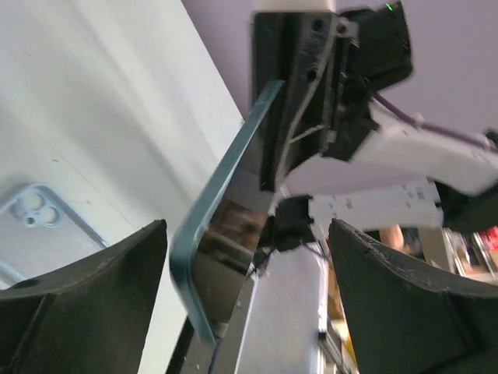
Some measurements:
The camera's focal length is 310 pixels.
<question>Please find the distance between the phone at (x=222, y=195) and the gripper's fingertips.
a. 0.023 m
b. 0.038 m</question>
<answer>b.</answer>
